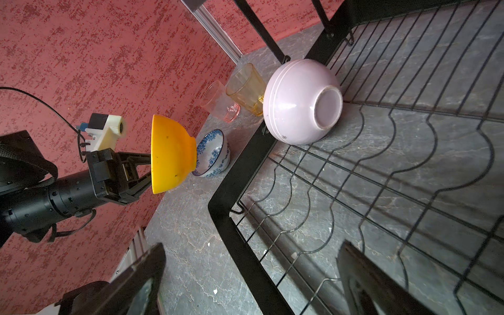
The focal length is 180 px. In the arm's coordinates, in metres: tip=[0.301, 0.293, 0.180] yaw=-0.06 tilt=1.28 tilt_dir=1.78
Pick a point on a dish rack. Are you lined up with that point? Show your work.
Dish rack: at (394, 186)
Where the gripper would land, going straight down: (348, 283)
Error right in the picture ≈ 0.078 m
Error up in the picture ≈ 0.076 m
Picture right, in the arm's axes = (cos(yaw), sin(yaw)) = (cos(-0.06), sin(-0.06)) = (0.998, -0.060)
Picture up, in the arm's axes = (-sin(yaw), cos(yaw)) = (0.060, 0.998)
Move = error right * picture right + error up * picture up = 0.078 * (0.998, -0.060) + 0.076 * (0.060, 0.998) = (0.082, 0.071) m
Target = tip + move = (0.301, 0.293) + (0.082, 0.071) = (0.383, 0.364) m
Distance to move = sqrt(0.082^2 + 0.071^2) = 0.108 m
Lined up (within 0.02 m)? 0.108 >= 0.02, so no
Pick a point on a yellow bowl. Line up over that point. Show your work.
Yellow bowl: at (172, 145)
Where the gripper would land, going straight down: (348, 283)
Error right in the picture ≈ -0.128 m
Error up in the picture ≈ 0.147 m
Picture right, in the arm's axes = (cos(yaw), sin(yaw)) = (cos(-0.06), sin(-0.06)) = (0.998, -0.060)
Picture up, in the arm's axes = (-sin(yaw), cos(yaw)) = (0.060, 0.998)
Move = error right * picture right + error up * picture up = -0.128 * (0.998, -0.060) + 0.147 * (0.060, 0.998) = (-0.119, 0.154) m
Target = tip + move = (0.301, 0.293) + (-0.119, 0.154) = (0.182, 0.447) m
Distance to move = sqrt((-0.119)^2 + 0.154^2) = 0.195 m
Lined up before moving (within 0.02 m)? 0.195 >= 0.02, so no
